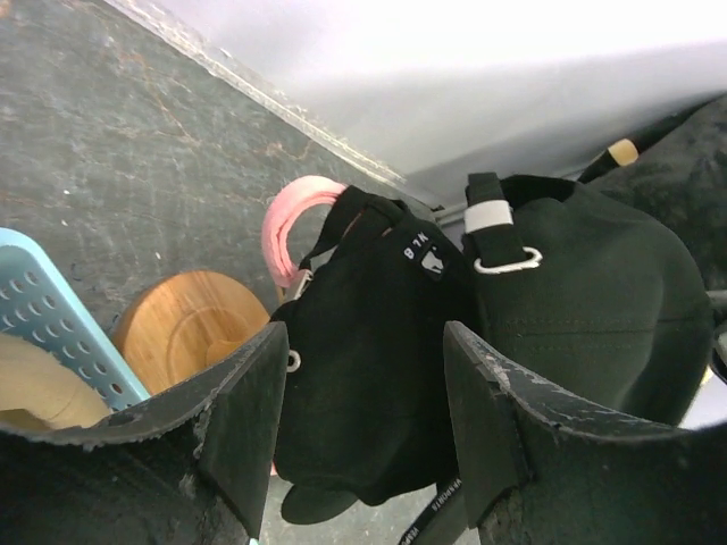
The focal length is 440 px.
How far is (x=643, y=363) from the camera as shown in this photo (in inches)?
7.26

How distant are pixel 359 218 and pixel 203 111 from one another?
29.4 centimetres

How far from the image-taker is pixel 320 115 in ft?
1.90

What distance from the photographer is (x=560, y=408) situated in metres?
0.08

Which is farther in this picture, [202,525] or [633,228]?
[633,228]

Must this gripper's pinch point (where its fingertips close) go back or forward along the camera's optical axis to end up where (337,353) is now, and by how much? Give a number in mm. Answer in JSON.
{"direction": "forward", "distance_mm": 70}

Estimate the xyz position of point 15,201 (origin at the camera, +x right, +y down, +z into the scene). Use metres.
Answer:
(-0.236, -0.047, 0.291)

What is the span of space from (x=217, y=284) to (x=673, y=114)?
0.73m

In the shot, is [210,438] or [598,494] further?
[210,438]

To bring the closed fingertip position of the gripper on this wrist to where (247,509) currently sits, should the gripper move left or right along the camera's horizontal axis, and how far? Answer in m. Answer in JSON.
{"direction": "left", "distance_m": 0.024}

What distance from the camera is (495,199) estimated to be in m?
0.20

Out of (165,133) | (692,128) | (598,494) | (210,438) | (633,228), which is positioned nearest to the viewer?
(598,494)

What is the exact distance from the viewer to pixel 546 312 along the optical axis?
0.17 meters

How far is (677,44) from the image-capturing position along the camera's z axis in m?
0.54

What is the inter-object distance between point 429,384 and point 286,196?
12.3 centimetres

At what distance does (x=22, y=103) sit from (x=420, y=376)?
1.089 ft

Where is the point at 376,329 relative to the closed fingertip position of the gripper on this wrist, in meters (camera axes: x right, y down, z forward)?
(0.005, 0.010, 0.073)

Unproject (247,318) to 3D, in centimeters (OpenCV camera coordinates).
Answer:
(-11.3, 4.3, 40.6)

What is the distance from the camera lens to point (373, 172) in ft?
2.40

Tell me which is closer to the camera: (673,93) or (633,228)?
(633,228)

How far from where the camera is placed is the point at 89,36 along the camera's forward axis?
0.36m

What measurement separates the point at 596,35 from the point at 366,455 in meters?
0.53

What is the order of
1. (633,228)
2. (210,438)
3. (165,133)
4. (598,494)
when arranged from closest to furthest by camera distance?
(598,494), (210,438), (633,228), (165,133)

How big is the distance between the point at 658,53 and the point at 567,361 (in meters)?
0.56

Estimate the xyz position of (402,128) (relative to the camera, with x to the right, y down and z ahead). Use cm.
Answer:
(4.6, -20.5, 63.5)

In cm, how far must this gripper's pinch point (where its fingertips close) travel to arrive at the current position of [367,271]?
8.1

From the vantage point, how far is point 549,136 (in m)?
0.71
